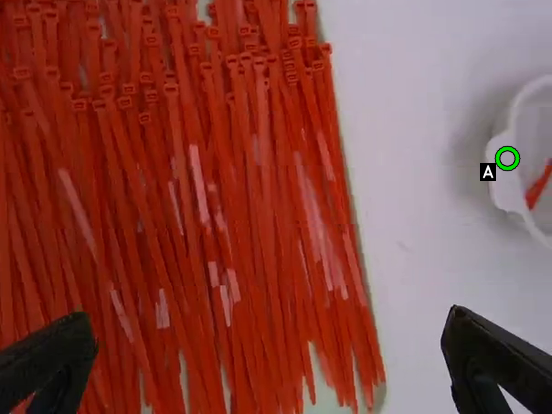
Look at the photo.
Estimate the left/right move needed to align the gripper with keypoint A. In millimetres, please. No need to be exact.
Right: 182 mm.
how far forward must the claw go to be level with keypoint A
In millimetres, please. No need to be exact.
186 mm.
